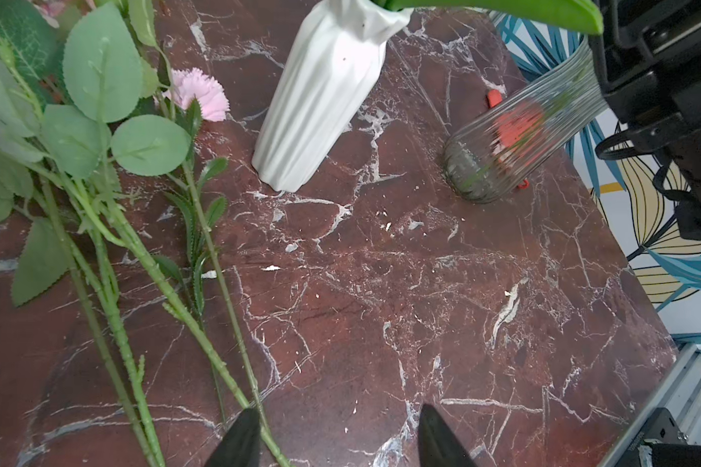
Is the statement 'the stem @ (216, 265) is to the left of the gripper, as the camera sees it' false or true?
true
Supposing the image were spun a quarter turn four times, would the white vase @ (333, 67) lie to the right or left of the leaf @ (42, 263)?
right
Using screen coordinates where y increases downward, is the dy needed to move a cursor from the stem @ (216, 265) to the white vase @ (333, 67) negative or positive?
negative
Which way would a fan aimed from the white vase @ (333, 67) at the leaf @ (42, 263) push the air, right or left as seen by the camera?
left
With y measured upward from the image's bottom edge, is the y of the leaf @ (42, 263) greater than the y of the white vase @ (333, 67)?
no
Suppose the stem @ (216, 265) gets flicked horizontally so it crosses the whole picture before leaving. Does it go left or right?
right
